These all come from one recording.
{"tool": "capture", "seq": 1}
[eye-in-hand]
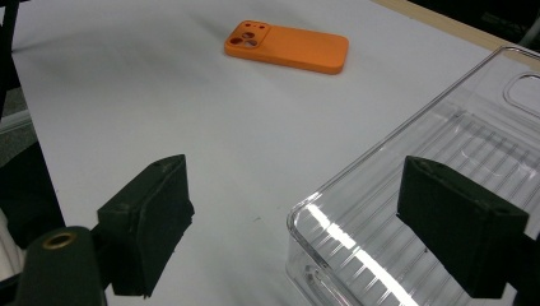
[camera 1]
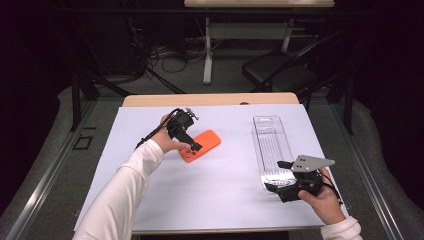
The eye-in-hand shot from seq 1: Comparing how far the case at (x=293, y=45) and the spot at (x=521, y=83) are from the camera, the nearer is the spot at (x=521, y=83).
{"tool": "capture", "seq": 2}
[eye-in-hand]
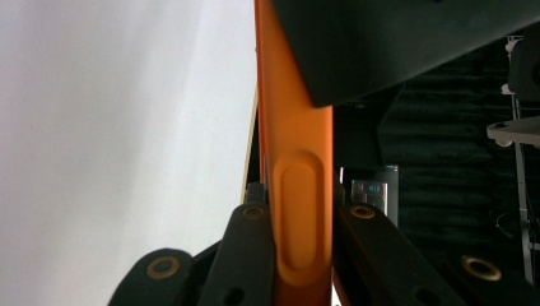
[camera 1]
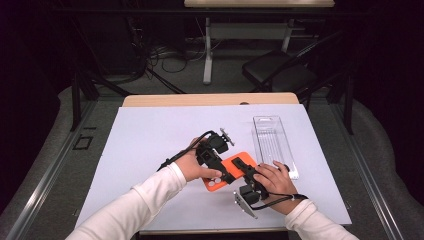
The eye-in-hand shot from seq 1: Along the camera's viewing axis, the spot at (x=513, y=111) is 255 mm out.
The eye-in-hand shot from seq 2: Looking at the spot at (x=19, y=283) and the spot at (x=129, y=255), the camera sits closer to the spot at (x=19, y=283).
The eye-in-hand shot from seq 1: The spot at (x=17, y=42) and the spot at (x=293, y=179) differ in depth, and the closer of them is the spot at (x=293, y=179).
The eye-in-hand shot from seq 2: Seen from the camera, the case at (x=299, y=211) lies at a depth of 61 mm.
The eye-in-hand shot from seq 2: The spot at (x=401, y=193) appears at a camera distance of 2059 mm.
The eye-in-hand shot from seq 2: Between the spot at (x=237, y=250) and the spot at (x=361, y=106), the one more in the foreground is the spot at (x=237, y=250).
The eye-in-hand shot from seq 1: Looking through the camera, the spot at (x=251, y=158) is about 248 mm away.
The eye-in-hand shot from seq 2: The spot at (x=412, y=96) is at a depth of 2134 mm.
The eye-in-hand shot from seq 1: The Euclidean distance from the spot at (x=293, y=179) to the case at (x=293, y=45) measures 191 mm.
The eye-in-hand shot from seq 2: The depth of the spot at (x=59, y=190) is 141 mm.
